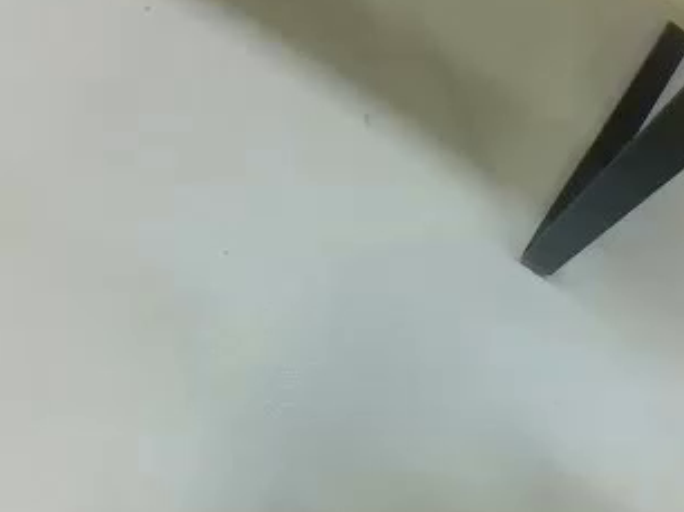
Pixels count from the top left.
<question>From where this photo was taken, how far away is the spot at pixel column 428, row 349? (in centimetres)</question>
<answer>24.2 cm</answer>
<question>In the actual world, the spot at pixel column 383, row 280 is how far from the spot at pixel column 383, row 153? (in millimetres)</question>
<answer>42 mm</answer>
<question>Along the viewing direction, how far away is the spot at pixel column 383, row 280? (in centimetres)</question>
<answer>24.8 cm</answer>
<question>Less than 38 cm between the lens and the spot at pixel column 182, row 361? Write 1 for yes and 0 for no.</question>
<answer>1</answer>
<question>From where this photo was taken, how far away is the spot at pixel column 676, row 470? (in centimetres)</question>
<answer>22.7 cm</answer>
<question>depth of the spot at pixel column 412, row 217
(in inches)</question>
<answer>9.9 in</answer>
